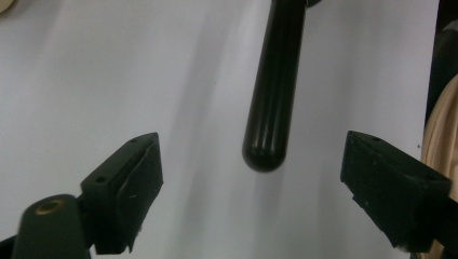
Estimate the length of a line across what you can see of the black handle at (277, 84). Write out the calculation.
True size ≈ 1.5 cm
Edges: (256, 82), (294, 87)
Size in pixels = √((294 - 256)² + (87 - 82)²) = 38 px
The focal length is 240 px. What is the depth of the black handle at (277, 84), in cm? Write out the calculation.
Depth = focal length × true size / size in pixels = 240 × 1.5 / 38 = 9.5 cm
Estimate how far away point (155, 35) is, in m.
0.171
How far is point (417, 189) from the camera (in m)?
0.062
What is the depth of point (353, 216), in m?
0.154
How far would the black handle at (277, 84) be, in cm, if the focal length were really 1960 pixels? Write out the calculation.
Depth = focal length × true size / size in pixels = 1960 × 1.5 / 38 = 77.4 cm
